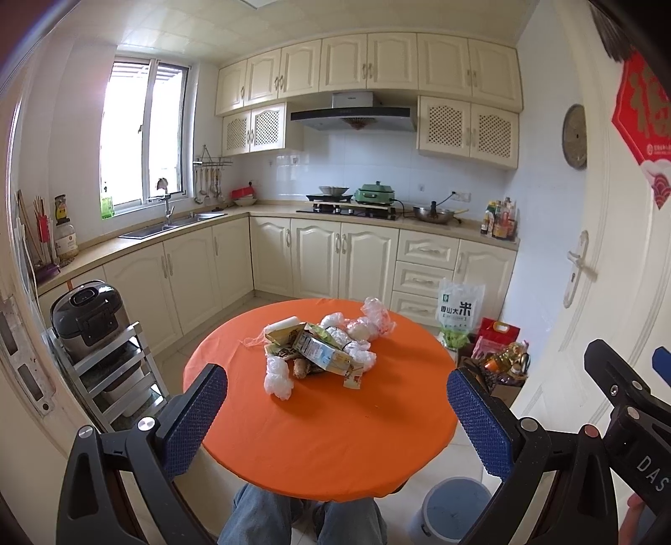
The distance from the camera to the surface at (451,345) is 159.3 cm.
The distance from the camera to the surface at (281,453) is 30.7 cm.
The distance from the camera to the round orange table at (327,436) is 34.1 cm.
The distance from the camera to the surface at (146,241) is 111.4 cm.
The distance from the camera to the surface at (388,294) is 180.2 cm.
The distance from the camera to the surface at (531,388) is 69.5 cm.
